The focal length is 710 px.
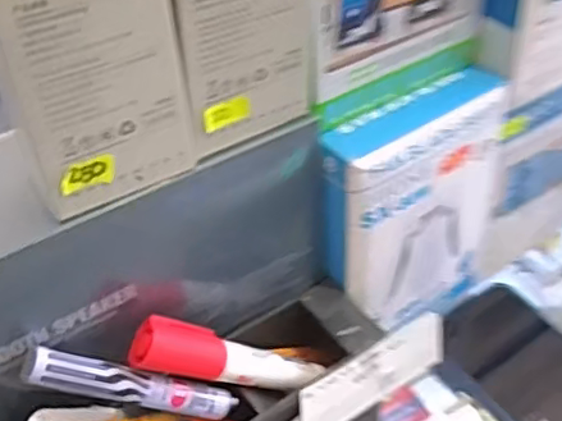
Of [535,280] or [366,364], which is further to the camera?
[535,280]

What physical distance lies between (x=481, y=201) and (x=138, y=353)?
22.9 centimetres

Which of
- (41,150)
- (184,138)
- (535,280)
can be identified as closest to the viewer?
(41,150)

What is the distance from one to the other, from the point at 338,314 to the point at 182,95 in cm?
16.2

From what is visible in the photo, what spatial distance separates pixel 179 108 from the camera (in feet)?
0.937

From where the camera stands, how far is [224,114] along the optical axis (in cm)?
30.2

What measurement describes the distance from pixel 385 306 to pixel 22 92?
0.253m

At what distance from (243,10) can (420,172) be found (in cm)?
13.7

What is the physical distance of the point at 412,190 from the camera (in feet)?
1.205

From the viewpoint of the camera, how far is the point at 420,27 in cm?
34.5

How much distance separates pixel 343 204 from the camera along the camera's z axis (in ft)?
1.177

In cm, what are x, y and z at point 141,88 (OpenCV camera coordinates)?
(-5.2, -4.6, 27.0)

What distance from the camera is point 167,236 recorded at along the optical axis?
552 millimetres

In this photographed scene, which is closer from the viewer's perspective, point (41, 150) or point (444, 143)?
point (41, 150)

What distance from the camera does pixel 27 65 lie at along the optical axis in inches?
9.46

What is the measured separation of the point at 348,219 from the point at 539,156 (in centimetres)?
16.7

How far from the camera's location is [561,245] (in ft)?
2.379

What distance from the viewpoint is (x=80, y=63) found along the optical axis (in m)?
0.251

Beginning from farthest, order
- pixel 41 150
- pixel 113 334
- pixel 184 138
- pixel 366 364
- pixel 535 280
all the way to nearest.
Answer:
1. pixel 535 280
2. pixel 366 364
3. pixel 113 334
4. pixel 184 138
5. pixel 41 150

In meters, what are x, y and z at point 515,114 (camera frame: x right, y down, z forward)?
(0.133, -0.055, 0.396)

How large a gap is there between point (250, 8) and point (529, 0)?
0.510 feet

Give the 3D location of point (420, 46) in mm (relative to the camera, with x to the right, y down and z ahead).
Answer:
(71, -83, 354)

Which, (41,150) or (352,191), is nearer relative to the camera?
(41,150)
